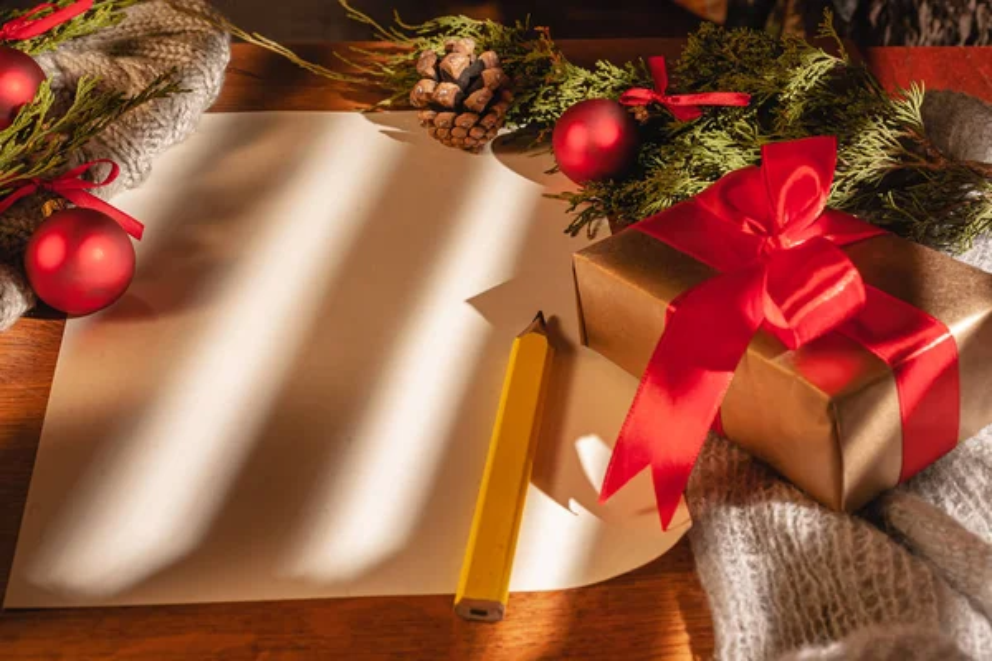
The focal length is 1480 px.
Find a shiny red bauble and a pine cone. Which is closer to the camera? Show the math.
Shiny red bauble: pixel (80, 261), depth: about 71.0 cm
Pine cone: pixel (462, 95), depth: about 81.7 cm
Comparison: 71.0 < 81.7
Closer: shiny red bauble
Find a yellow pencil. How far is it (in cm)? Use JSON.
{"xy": [505, 481], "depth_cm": 63.3}
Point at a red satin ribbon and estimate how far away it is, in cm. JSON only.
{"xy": [782, 303], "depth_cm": 61.3}
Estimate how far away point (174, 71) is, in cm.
82.1
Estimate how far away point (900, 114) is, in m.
0.738
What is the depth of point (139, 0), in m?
0.900
